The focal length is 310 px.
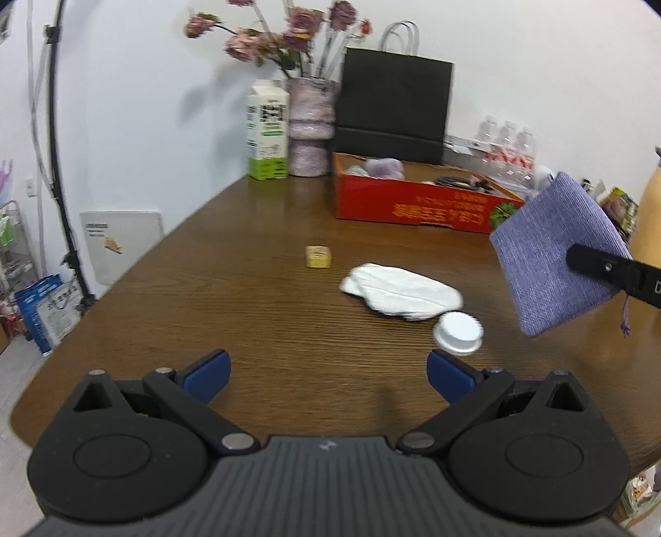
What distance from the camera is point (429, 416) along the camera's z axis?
0.592ft

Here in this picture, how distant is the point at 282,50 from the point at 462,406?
29.10 inches

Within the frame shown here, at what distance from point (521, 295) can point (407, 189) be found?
0.28m

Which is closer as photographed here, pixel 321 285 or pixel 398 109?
pixel 321 285

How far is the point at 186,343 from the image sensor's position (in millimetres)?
222

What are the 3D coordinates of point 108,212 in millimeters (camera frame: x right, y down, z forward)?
(-805, -232, 901)

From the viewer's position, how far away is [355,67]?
1.896 feet

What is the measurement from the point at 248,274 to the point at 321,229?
0.15 metres

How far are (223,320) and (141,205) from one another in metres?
0.90

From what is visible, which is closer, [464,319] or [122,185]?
[464,319]

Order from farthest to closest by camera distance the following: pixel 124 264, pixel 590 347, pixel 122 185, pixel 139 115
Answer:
pixel 124 264, pixel 122 185, pixel 139 115, pixel 590 347

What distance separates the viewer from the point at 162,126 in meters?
0.76

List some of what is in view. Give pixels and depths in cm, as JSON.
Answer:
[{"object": "milk carton", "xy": [267, 128], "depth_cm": 61.2}, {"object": "flowers", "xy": [288, 32], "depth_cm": 46.5}, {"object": "purple pouch", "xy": [554, 252], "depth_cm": 18.2}]

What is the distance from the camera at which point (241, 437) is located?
0.06m

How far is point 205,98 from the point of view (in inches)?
28.29

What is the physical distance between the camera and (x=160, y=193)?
870 millimetres

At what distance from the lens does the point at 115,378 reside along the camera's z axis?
17.9 centimetres

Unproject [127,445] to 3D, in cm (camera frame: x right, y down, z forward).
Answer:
(-4.4, 3.7, 4.8)
